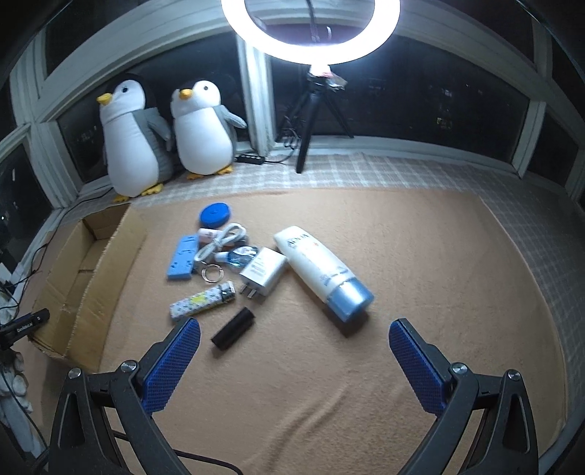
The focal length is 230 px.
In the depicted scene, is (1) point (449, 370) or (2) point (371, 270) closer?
(1) point (449, 370)

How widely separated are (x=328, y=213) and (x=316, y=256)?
111 millimetres

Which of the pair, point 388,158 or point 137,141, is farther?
point 388,158

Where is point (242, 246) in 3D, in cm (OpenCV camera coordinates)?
(-6.7, -1.1, 29.3)

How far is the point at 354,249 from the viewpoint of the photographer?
0.941 ft

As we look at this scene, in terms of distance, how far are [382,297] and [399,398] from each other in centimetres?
11.5

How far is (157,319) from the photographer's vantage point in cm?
23.2

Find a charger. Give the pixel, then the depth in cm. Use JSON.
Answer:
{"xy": [261, 272], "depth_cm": 24.2}

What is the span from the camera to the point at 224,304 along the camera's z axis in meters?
0.244

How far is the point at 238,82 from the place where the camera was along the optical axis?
382mm

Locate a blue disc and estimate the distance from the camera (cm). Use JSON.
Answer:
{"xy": [215, 214], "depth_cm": 33.0}

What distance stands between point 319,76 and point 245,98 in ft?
0.545

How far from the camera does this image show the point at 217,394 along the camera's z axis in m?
0.179

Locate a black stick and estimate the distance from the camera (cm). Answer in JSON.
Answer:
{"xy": [233, 328], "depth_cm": 21.2}

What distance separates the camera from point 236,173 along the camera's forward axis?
437 millimetres

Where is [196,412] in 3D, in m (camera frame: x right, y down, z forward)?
(-0.094, 0.154, 0.165)

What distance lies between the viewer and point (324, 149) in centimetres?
48.8

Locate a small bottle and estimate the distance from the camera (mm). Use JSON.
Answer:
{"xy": [240, 256], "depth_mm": 269}

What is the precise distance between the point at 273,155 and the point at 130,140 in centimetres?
32.6

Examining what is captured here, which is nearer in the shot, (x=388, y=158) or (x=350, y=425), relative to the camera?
(x=350, y=425)

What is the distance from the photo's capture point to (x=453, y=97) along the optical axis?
1.211ft

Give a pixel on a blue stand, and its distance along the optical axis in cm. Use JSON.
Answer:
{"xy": [182, 257], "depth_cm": 28.5}

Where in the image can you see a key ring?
(212, 273)
